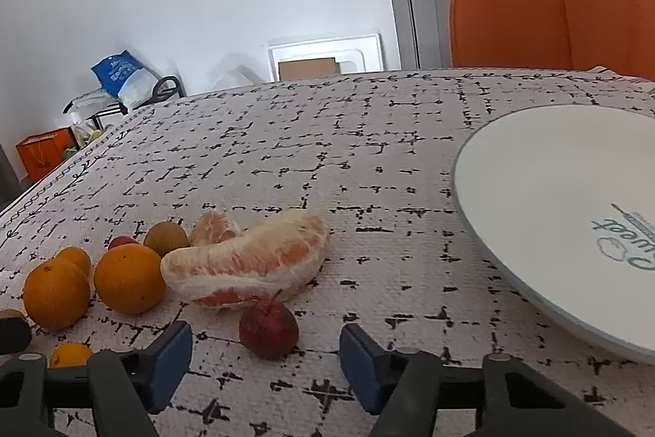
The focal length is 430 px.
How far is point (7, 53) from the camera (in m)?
2.061
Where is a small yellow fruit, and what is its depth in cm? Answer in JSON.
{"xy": [67, 355], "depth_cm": 17.6}
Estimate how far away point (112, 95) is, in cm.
178.0
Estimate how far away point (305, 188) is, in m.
0.273
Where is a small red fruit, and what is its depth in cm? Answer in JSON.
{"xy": [269, 332], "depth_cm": 17.1}
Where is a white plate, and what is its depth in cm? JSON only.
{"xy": [585, 203], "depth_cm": 19.0}
